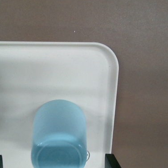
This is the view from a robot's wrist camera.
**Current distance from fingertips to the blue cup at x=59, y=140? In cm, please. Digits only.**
1.8

